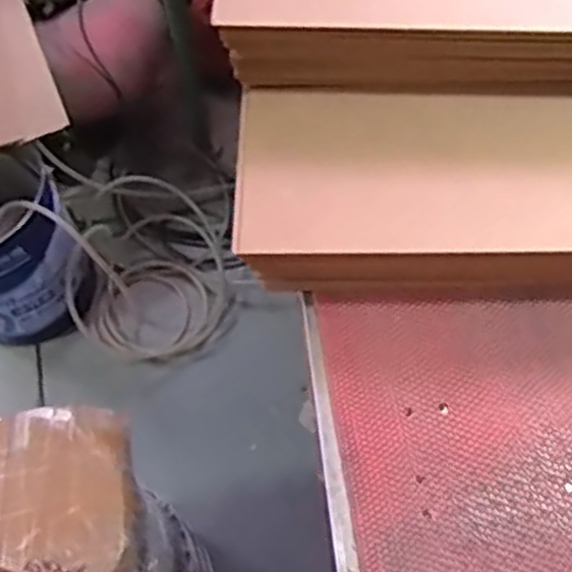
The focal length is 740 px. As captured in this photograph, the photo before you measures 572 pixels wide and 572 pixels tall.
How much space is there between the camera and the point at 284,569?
50.69 inches

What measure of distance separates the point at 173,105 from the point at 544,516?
4.278 feet

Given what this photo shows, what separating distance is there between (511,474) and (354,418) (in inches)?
6.01

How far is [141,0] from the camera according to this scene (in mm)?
1530

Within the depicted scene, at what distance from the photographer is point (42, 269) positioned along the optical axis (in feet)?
4.457

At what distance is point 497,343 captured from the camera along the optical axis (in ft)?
2.335

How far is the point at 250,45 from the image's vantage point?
742mm

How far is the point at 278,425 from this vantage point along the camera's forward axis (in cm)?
143.7

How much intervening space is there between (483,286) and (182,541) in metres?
0.661

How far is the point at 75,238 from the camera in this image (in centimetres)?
145.0

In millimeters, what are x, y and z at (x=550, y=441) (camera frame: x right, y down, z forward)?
(246, 145, 659)

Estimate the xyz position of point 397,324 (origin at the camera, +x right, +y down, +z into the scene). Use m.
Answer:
(0.113, 0.039, 0.731)

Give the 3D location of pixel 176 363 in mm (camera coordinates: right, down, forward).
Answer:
(-212, 156, 1510)

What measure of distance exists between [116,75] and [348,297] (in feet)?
3.492

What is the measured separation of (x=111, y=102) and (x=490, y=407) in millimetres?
1201

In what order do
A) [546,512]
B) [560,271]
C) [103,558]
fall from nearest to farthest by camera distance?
[546,512], [560,271], [103,558]

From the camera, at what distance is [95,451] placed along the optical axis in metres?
0.904

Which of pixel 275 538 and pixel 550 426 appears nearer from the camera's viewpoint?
pixel 550 426

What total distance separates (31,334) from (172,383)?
294 mm

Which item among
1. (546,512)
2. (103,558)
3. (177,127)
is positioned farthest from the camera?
(177,127)

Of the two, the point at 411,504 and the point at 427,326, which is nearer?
the point at 411,504

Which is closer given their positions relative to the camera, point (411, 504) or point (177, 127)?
point (411, 504)

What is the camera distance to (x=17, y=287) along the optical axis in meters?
1.378
